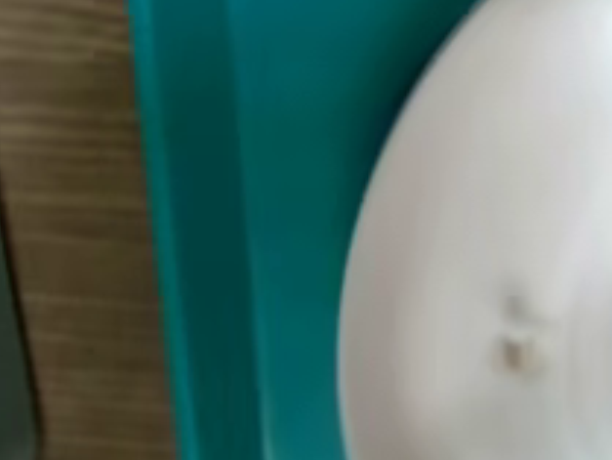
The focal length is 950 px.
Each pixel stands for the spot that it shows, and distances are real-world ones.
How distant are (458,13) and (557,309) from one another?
60 mm

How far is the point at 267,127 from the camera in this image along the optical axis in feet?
0.643

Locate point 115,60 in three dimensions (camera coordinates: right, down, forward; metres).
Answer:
(-0.037, -0.034, 0.199)

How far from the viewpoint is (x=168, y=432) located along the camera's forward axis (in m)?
0.220

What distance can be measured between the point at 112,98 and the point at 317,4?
47 millimetres

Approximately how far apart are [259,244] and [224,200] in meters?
0.012

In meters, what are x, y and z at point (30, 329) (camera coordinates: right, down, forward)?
(-0.059, 0.022, 0.220)

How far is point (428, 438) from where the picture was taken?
172 millimetres

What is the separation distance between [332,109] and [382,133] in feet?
0.036

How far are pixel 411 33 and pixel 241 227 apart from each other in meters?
0.053

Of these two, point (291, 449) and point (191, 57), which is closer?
point (191, 57)

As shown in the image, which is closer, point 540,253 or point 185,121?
point 540,253

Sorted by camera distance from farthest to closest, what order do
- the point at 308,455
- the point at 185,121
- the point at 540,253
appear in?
the point at 308,455 > the point at 185,121 > the point at 540,253

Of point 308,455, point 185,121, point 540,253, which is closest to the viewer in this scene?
point 540,253

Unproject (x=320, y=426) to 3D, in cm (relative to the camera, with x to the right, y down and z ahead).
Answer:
(0.4, 4.3, 21.2)

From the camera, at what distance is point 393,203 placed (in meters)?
0.166

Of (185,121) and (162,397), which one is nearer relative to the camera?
(185,121)

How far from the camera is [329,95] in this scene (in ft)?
0.629

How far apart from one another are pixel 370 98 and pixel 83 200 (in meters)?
0.065

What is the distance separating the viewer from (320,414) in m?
0.211

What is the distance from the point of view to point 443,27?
18.3 cm

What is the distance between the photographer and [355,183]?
0.195m

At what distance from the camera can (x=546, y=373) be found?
173 millimetres
